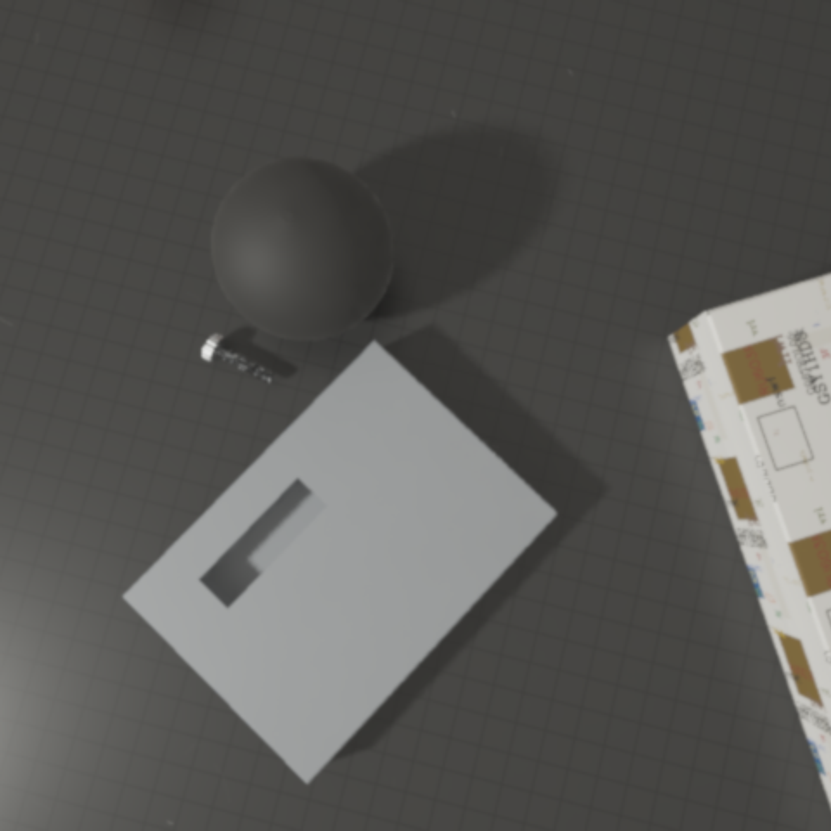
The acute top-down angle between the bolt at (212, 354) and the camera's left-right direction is 29 degrees.
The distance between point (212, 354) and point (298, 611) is 9.1 cm.
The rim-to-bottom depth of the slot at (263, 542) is 1.1 cm.
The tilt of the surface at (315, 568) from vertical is 90 degrees.
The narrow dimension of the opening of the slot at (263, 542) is 1.3 cm.
